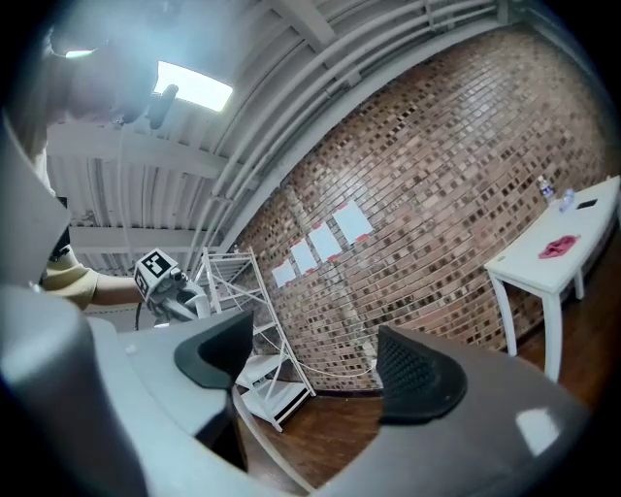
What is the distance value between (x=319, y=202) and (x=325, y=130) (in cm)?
74.4

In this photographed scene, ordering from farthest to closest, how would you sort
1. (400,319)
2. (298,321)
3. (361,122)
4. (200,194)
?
(200,194) → (298,321) → (361,122) → (400,319)

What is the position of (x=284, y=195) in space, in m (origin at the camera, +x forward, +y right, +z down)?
(1.515, -0.292, -0.517)

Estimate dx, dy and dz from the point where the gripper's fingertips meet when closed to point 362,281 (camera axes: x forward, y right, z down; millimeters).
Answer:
(937, 384, 226)

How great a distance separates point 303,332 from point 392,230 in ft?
4.108

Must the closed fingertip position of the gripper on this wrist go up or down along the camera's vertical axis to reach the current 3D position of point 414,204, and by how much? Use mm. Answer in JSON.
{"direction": "up", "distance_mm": 314}

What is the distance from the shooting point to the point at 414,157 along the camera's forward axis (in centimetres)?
81.4

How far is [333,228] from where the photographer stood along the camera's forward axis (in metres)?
1.186

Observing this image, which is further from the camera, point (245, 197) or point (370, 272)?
point (245, 197)

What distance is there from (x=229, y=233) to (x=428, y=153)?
2684 millimetres

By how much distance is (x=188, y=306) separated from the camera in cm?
23.3

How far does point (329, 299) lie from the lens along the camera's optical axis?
1195 millimetres

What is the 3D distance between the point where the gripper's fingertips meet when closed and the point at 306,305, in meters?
1.338

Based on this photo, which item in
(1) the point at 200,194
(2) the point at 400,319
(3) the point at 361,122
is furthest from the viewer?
(1) the point at 200,194

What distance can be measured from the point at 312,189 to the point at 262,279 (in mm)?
1185

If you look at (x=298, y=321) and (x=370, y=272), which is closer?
(x=370, y=272)

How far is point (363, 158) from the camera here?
1.033 meters

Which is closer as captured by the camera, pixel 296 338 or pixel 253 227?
pixel 296 338

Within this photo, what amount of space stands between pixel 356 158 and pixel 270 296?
1.663 meters

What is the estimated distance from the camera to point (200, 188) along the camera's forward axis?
66.22 inches

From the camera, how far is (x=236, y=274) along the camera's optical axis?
6.635 feet

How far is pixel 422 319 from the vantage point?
30.85 inches

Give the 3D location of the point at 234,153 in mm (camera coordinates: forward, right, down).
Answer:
(1197, -754, -874)

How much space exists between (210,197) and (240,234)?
726 millimetres

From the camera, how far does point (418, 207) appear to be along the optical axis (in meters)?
0.824

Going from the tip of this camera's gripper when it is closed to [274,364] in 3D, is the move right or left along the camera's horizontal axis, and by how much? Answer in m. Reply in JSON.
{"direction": "left", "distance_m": 0.388}

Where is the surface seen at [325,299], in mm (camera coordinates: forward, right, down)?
(1218, 117, 483)
